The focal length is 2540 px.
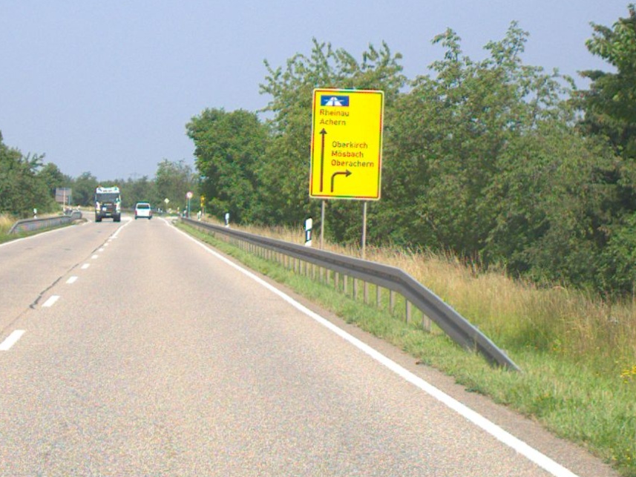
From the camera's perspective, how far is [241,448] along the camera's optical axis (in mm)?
15866

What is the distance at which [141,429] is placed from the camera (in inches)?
671

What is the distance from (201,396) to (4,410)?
1970 millimetres

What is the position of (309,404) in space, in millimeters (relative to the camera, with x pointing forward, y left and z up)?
(19363, 64, -1254)

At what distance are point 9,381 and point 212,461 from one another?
21.1ft

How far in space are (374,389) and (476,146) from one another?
43.4 meters

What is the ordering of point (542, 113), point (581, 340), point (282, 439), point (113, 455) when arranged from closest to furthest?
1. point (113, 455)
2. point (282, 439)
3. point (581, 340)
4. point (542, 113)

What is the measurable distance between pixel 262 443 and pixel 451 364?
8.18 m

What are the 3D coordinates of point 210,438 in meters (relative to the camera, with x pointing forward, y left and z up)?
(16.37, 0.69, -1.28)

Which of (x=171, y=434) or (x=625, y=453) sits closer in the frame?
(x=625, y=453)

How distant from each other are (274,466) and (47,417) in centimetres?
357

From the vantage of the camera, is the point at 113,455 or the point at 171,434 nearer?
the point at 113,455

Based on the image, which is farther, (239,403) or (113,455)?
(239,403)

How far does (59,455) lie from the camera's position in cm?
1518

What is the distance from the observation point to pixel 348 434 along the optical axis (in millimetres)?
16878

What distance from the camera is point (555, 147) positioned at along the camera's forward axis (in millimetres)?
60712

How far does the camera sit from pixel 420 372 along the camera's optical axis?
2319cm

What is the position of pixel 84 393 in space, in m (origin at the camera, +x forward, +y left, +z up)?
(20.06, 1.85, -1.22)

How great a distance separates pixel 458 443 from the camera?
16.3m

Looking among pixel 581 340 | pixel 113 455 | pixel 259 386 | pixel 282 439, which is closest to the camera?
pixel 113 455

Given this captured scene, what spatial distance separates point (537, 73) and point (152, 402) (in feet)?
143

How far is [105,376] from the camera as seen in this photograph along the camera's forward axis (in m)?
22.0

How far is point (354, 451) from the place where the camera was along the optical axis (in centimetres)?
1571
